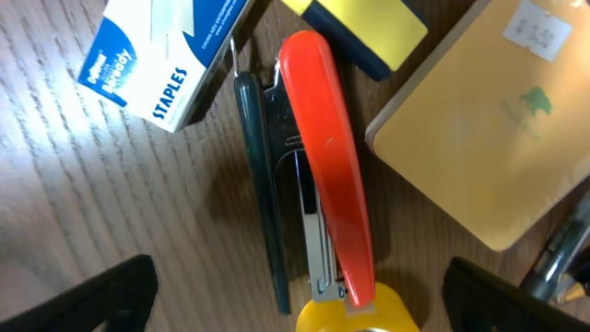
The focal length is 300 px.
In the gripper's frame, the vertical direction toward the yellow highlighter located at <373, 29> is up.
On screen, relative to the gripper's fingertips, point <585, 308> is lower.
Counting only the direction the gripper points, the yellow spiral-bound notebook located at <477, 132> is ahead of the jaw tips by 3.1 centimetres.
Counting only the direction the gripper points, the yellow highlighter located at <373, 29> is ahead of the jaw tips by 2.6 centimetres.
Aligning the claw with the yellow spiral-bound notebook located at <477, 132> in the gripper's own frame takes 6.6 centimetres right and 3.6 centimetres up.
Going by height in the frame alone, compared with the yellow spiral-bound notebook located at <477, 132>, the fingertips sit lower.
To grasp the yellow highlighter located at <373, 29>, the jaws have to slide right.
